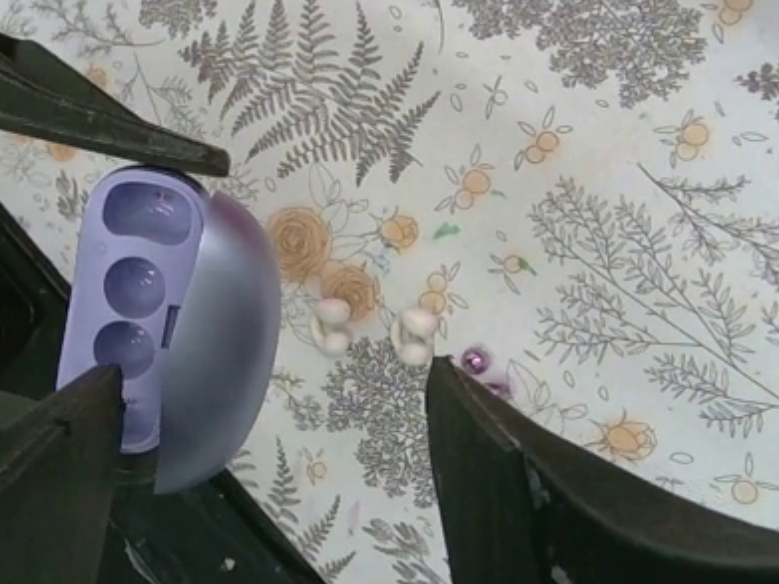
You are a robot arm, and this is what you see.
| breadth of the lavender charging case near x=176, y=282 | 4.5 cm |
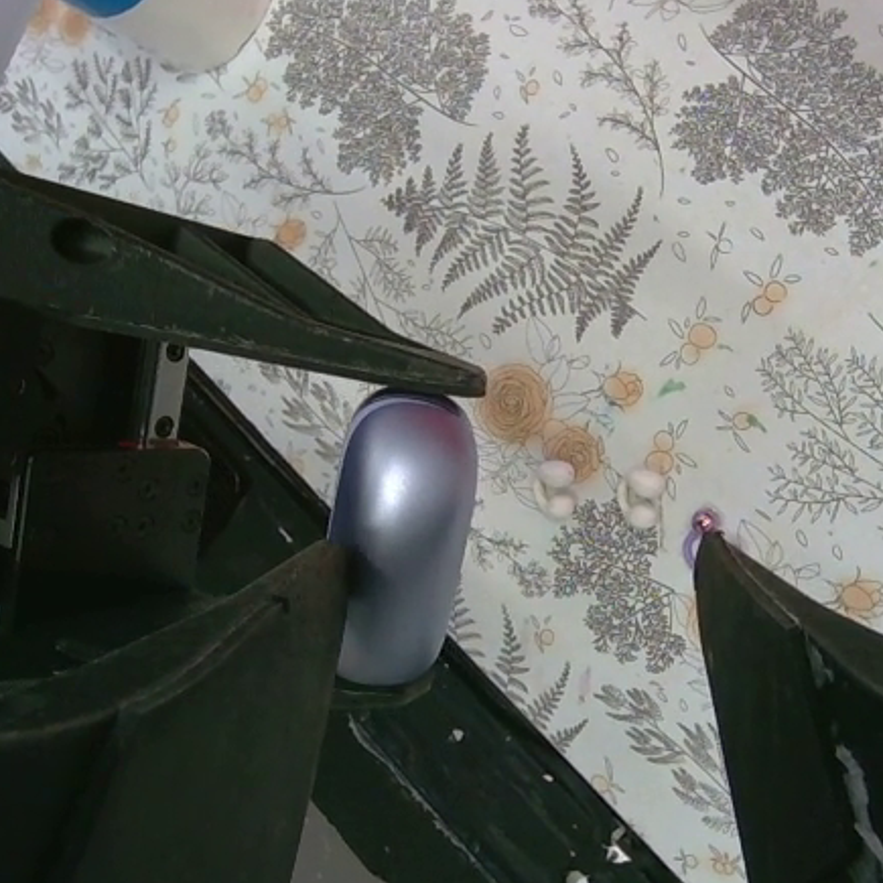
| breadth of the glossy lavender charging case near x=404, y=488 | 2.8 cm |
